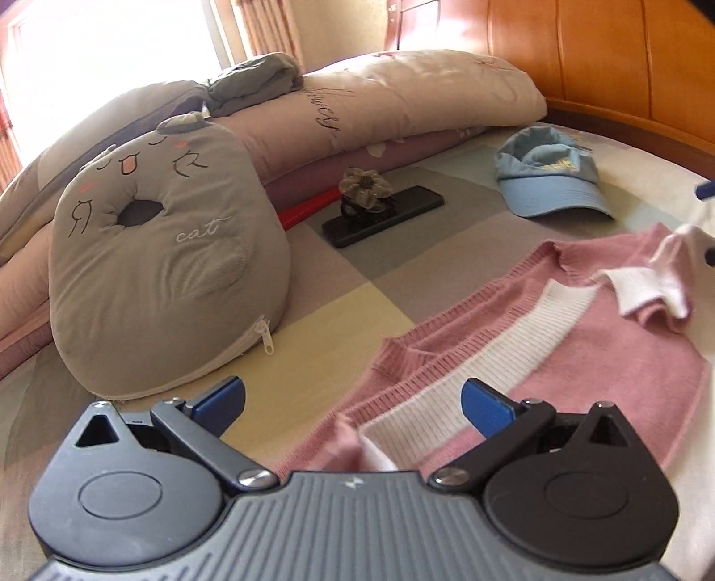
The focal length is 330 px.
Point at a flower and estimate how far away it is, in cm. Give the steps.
Location: (361, 186)
Edge pixels: (344, 175), (384, 198)
Size in pixels = √((384 − 344)² + (198 − 175)²) = 46 px
True size ≈ 6.5 cm
Depth = focal length × true size ÷ size in pixels = 330 × 6.5 ÷ 46 = 46.6 cm
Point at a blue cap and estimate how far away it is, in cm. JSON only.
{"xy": [544, 174], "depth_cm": 36.7}
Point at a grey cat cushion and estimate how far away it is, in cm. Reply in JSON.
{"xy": [155, 303], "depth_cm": 29.8}
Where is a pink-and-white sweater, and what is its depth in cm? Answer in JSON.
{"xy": [614, 317], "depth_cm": 20.9}
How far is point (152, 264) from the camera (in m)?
0.309
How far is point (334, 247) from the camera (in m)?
0.408
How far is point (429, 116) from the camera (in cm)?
55.6
